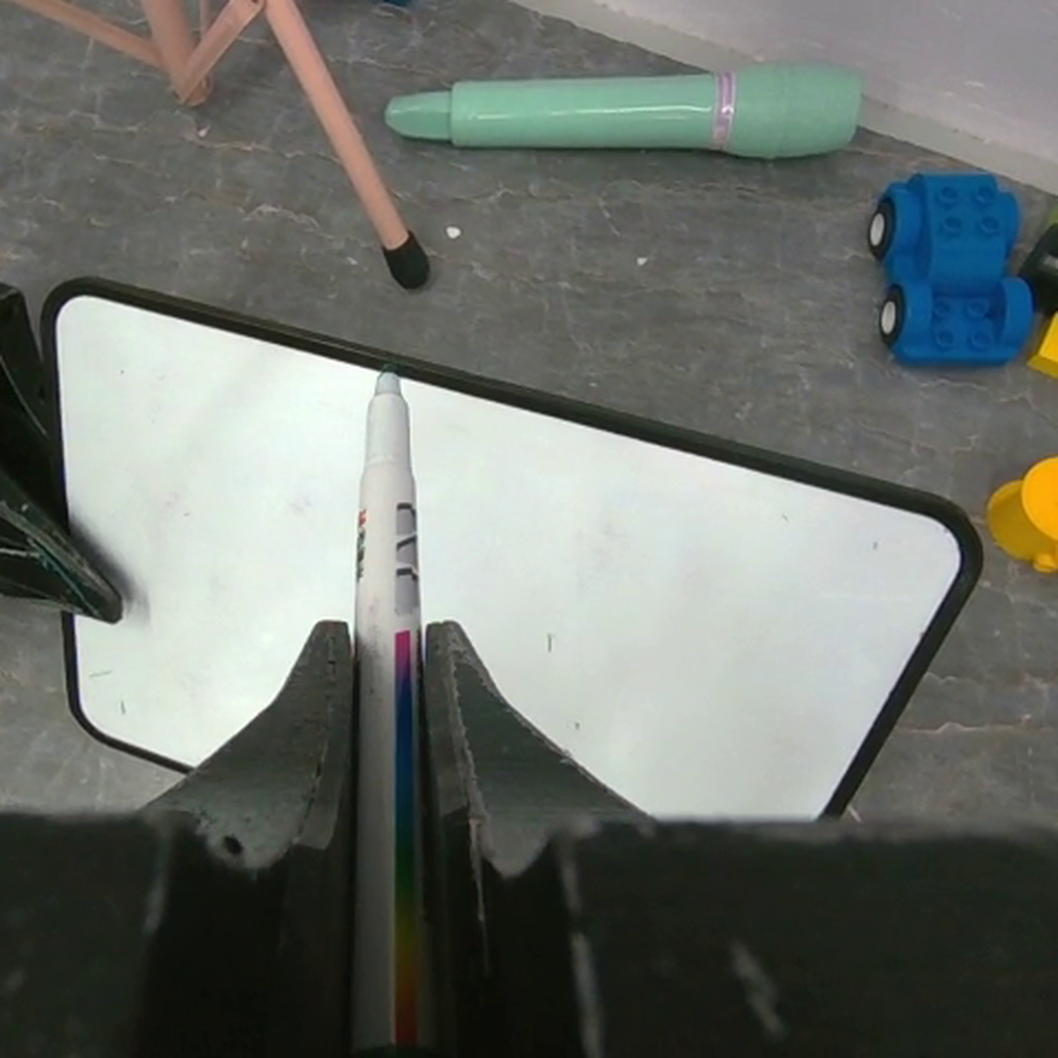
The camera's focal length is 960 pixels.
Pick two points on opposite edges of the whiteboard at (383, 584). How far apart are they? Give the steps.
Actual size ~ 29.1 cm
Endpoints: (69, 504), (893, 715)
Apparent size = sqrt((893 - 69)**2 + (715 - 504)**2) = 851 px
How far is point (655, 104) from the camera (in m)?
0.475
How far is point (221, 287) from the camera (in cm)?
50.2
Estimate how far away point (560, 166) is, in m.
0.504
